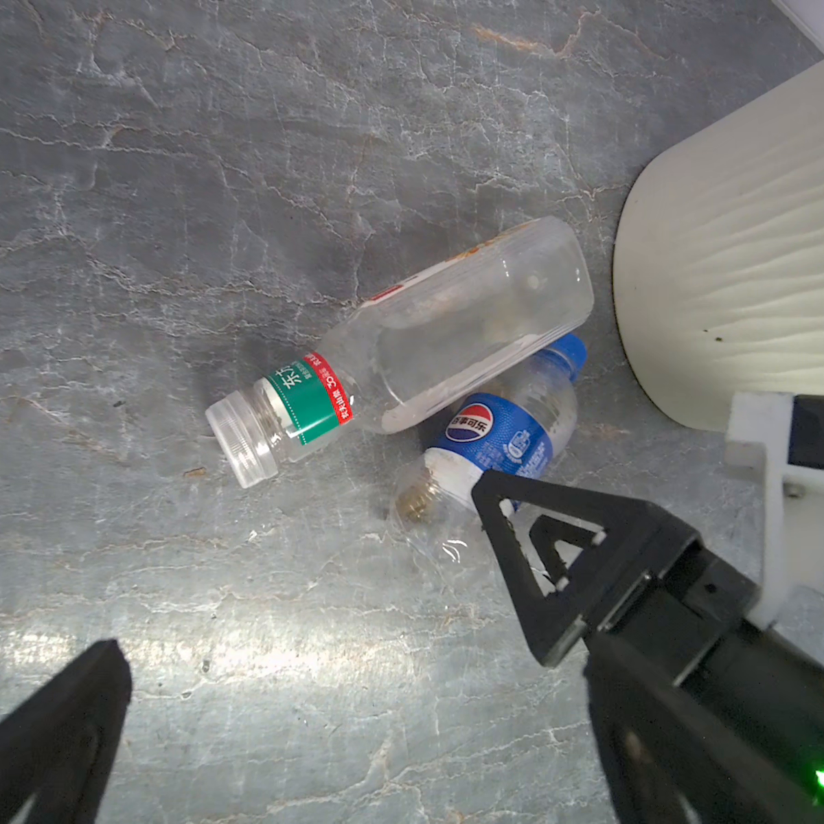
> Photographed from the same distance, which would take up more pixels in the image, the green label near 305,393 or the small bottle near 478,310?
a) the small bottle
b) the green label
a
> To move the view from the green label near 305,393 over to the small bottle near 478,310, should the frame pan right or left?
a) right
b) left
a
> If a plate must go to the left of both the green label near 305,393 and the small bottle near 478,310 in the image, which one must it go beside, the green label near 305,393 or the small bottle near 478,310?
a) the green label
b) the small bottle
a
